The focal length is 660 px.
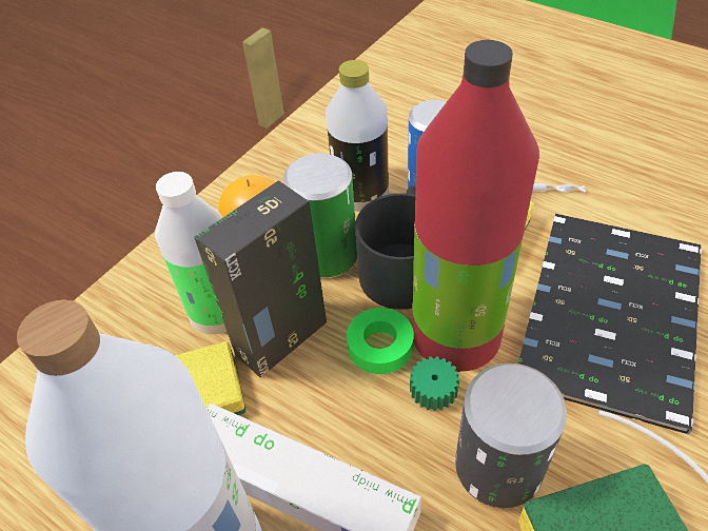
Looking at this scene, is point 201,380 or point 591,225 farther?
point 591,225

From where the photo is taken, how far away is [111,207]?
6.695 feet

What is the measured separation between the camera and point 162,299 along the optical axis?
0.699 m

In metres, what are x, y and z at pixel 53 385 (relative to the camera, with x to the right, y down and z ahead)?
(-0.135, 0.054, 0.301)

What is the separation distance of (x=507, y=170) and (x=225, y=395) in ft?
1.043

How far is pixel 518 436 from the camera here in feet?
1.511

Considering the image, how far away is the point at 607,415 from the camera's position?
22.88 inches

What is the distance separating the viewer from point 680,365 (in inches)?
23.78

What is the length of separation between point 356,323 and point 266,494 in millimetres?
184

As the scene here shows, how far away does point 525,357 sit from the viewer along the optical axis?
618mm

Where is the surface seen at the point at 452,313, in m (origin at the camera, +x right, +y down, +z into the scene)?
(0.083, 0.040, 0.556)

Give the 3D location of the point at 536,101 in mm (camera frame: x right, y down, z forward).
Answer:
(247, -222, 888)

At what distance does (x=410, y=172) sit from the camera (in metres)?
0.711

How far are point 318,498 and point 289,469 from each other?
0.035 meters

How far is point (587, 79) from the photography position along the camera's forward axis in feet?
3.001

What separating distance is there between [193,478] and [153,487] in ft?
0.098

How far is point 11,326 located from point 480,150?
1.669 meters

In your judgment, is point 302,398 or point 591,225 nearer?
point 302,398

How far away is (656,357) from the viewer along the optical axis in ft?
2.002

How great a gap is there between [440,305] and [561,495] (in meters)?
0.175
